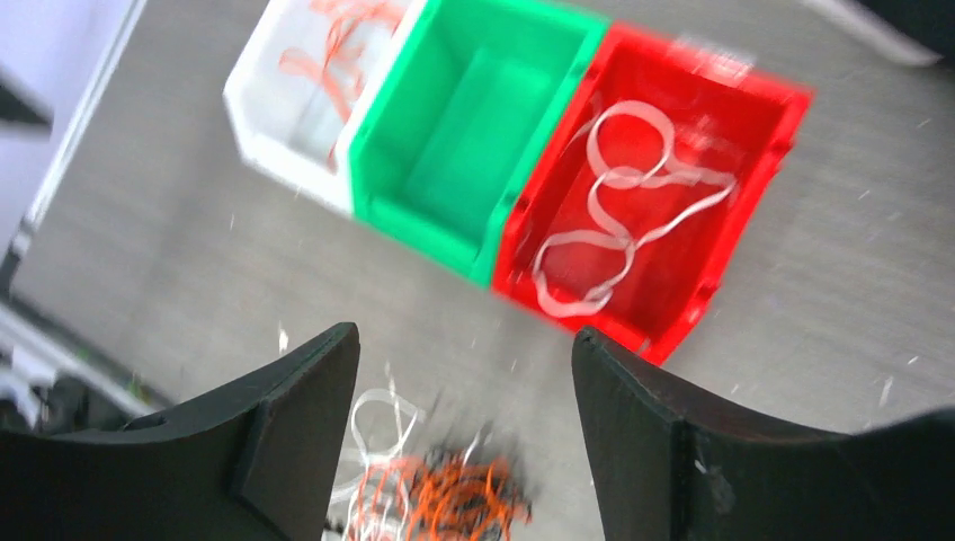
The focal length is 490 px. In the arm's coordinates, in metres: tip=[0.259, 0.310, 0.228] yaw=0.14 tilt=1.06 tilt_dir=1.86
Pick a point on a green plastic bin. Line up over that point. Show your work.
Green plastic bin: at (492, 62)
Going straight down, the gripper lands at: (542, 350)
Error right in the picture ≈ -0.031 m
Error up in the picture ≈ 0.229 m
Picture right, in the arm's axes = (cos(yaw), sin(yaw)) = (cos(0.14), sin(0.14)) = (0.990, 0.140)
Picture up, in the arm's axes = (-sin(yaw), cos(yaw)) = (-0.140, 0.990)
Move = error right × picture right + error up × picture up = -0.031 × (0.990, 0.140) + 0.229 × (-0.140, 0.990) = (-0.063, 0.222) m
Goal = tip + move = (0.259, 0.310) + (-0.063, 0.222) = (0.196, 0.532) m
Length of the move = √((-0.063)² + 0.222²) = 0.231 m
Already lined up (within 0.02 m)? 0.231 ≥ 0.02, so no
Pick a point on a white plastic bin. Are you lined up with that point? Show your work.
White plastic bin: at (293, 132)
Going straight down, the gripper lands at: (542, 350)
Error right in the picture ≈ -0.214 m
Error up in the picture ≈ 0.194 m
Picture right, in the arm's axes = (cos(yaw), sin(yaw)) = (cos(0.14), sin(0.14)) = (0.990, 0.140)
Picture up, in the arm's axes = (-sin(yaw), cos(yaw)) = (-0.140, 0.990)
Move = error right × picture right + error up × picture up = -0.214 × (0.990, 0.140) + 0.194 × (-0.140, 0.990) = (-0.239, 0.162) m
Goal = tip + move = (0.259, 0.310) + (-0.239, 0.162) = (0.020, 0.472) m
Length of the move = √((-0.239)² + 0.162²) = 0.289 m
Lined up (within 0.02 m)? 0.289 ≥ 0.02, so no
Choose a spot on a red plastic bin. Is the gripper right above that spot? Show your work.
Red plastic bin: at (734, 115)
Going straight down, the gripper lands at: (542, 350)
Error right in the picture ≈ 0.129 m
Error up in the picture ≈ 0.140 m
Picture right, in the arm's axes = (cos(yaw), sin(yaw)) = (cos(0.14), sin(0.14)) = (0.990, 0.140)
Picture up, in the arm's axes = (-sin(yaw), cos(yaw)) = (-0.140, 0.990)
Move = error right × picture right + error up × picture up = 0.129 × (0.990, 0.140) + 0.140 × (-0.140, 0.990) = (0.108, 0.157) m
Goal = tip + move = (0.259, 0.310) + (0.108, 0.157) = (0.367, 0.467) m
Length of the move = √(0.108² + 0.157²) = 0.191 m
Lined up (within 0.02 m)? 0.191 ≥ 0.02, so no
